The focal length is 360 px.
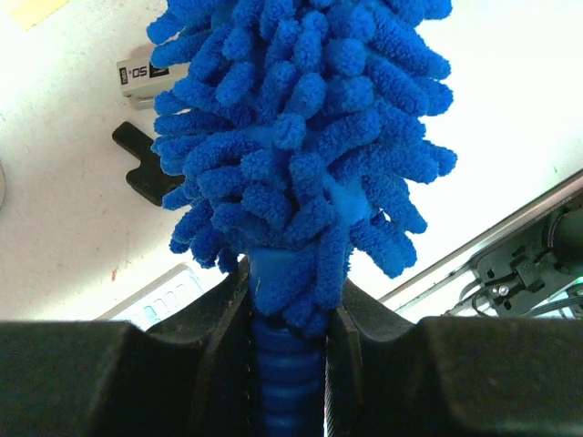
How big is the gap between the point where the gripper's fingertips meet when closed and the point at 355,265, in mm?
191

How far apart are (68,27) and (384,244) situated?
0.339m

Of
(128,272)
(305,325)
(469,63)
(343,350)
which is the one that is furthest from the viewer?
(469,63)

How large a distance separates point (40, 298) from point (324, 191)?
1.028 ft

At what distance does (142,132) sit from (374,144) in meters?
0.266

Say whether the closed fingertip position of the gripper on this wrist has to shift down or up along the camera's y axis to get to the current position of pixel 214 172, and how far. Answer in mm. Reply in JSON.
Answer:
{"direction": "up", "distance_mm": 30}

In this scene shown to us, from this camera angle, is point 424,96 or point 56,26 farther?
point 56,26

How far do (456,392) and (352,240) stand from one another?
0.210ft

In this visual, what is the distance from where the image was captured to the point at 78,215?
302 millimetres

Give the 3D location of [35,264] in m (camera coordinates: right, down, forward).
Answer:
(-0.217, 0.039, 0.299)

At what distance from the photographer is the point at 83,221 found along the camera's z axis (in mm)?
303

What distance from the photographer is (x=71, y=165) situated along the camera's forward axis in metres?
0.301

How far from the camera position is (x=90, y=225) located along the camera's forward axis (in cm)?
30.3

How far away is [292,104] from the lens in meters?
0.084

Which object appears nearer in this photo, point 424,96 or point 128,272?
point 424,96

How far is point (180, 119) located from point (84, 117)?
253mm

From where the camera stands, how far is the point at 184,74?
267 mm

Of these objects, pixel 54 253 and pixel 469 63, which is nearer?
pixel 54 253

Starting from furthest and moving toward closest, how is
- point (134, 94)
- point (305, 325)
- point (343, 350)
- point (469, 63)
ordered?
point (469, 63), point (134, 94), point (305, 325), point (343, 350)

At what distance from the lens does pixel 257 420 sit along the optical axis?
10.5cm

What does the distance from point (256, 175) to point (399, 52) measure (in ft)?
0.149

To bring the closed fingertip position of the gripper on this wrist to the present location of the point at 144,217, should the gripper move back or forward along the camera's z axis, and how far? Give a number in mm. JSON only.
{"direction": "forward", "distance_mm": 159}

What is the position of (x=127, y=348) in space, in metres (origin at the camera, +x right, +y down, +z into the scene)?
(-0.016, 0.013, 0.034)

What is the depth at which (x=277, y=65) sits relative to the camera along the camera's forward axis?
0.272 feet

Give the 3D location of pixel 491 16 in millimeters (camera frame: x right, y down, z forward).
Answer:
(190, -192, 337)

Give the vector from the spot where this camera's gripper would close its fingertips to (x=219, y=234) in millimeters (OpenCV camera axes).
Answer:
(-19, -13, -45)

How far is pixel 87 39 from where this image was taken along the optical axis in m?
0.301
